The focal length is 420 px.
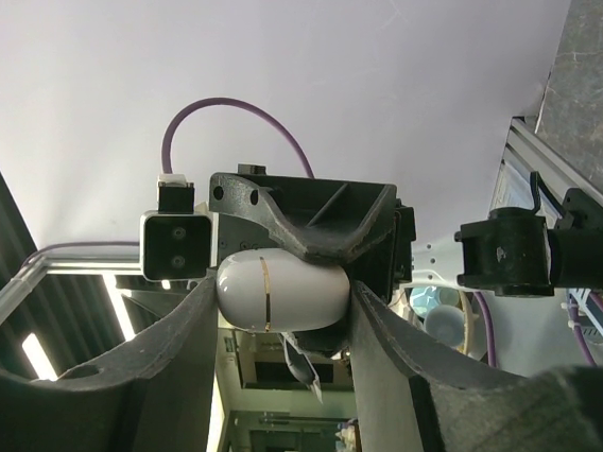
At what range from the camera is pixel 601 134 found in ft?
1.496

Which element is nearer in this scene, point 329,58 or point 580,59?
point 580,59

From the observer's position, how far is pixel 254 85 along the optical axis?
2.172ft

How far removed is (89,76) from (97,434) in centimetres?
73.8

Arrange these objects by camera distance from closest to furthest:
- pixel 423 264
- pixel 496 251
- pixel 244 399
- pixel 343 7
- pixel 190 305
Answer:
pixel 190 305, pixel 496 251, pixel 423 264, pixel 343 7, pixel 244 399

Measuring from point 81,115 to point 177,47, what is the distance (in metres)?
0.216

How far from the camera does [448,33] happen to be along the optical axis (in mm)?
608

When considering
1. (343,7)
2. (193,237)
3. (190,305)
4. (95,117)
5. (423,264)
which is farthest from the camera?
(95,117)

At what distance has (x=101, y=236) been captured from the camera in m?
0.839

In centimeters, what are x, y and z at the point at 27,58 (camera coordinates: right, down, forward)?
(-44.1, -26.9, 65.1)

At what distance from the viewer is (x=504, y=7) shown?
58.6 centimetres

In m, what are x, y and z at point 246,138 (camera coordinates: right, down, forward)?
(-0.094, -0.151, 0.713)

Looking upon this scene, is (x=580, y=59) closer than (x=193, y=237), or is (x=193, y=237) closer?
(x=193, y=237)

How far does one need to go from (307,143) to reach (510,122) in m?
0.330

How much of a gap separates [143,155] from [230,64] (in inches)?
9.12

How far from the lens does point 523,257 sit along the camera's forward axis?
1.290 ft

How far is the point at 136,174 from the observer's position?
0.757 m

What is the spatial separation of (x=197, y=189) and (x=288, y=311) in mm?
675

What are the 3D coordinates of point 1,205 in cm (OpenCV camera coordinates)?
(-156.1, -10.8, 210.3)

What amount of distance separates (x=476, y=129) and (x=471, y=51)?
0.126 meters

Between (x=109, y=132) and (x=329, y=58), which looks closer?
(x=329, y=58)

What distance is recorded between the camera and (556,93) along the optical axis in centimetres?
54.3

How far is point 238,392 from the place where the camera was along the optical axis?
4757mm
